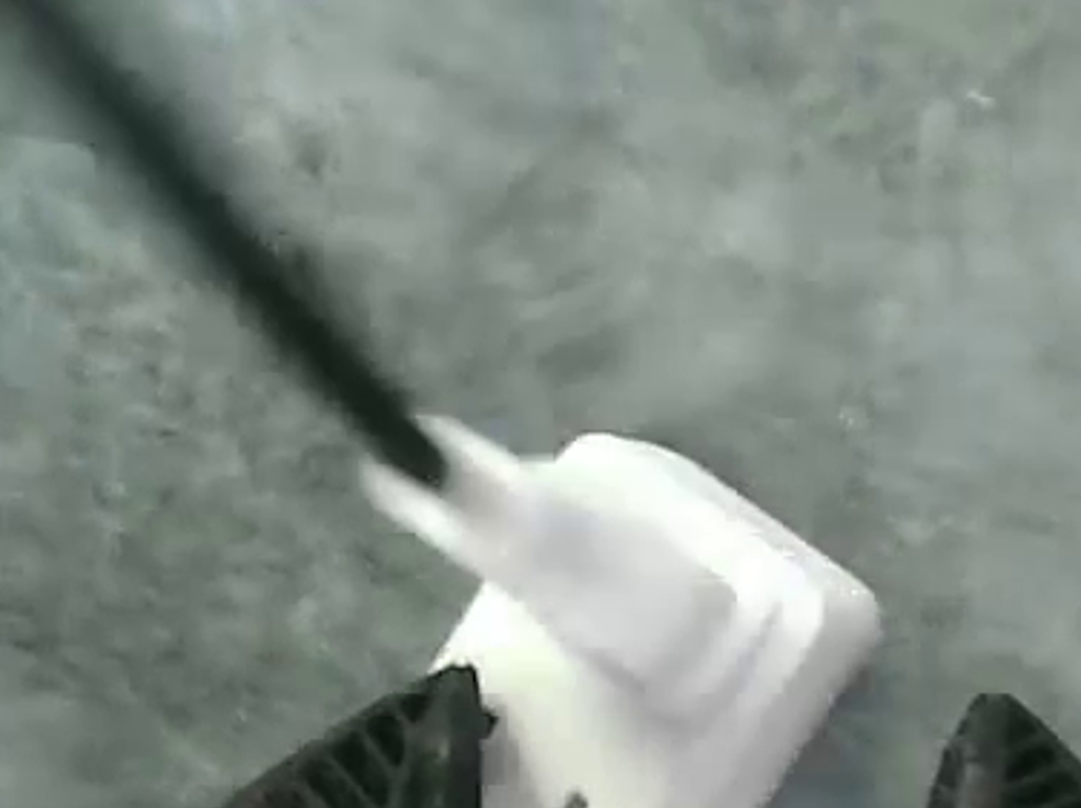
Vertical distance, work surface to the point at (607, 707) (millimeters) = 19
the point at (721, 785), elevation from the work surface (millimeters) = 18
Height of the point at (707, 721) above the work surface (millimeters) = 19
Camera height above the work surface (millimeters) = 134
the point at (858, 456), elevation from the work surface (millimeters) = 0
